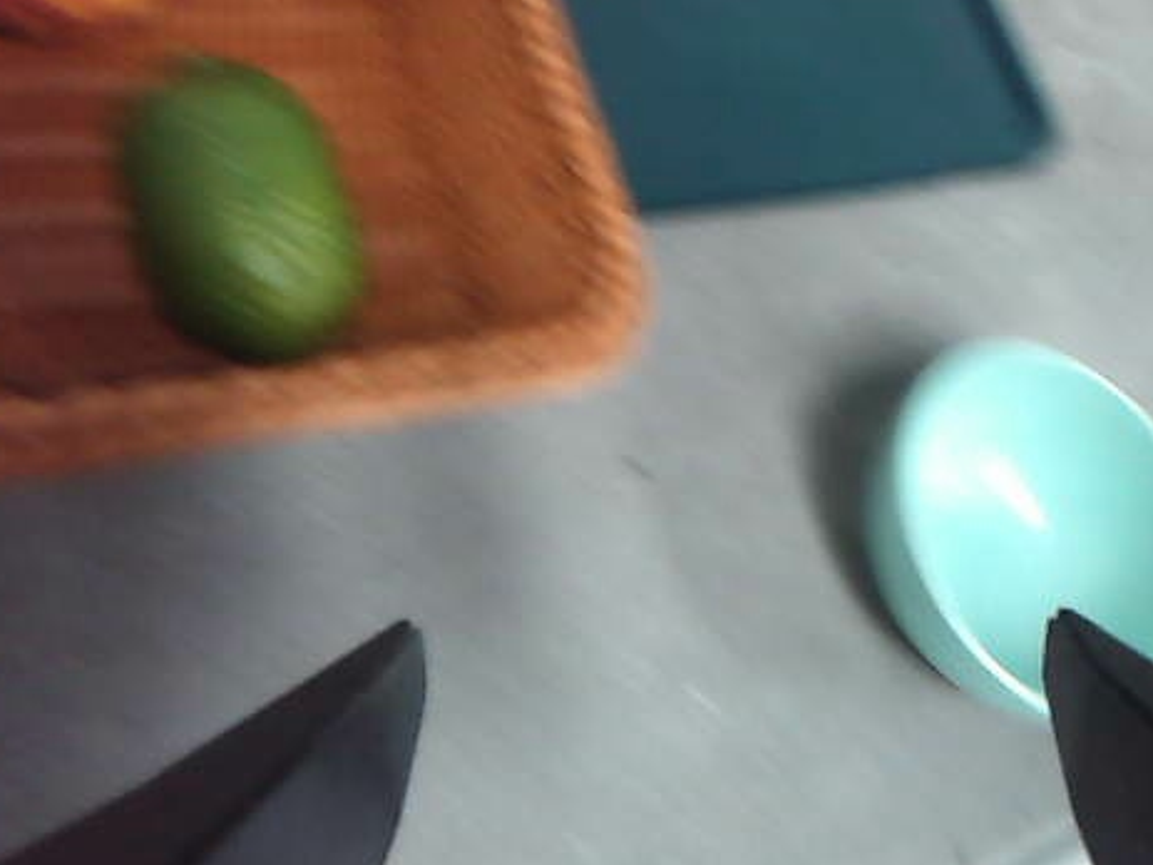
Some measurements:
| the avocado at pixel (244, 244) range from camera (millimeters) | 269 |
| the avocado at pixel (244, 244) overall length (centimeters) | 8.1 |
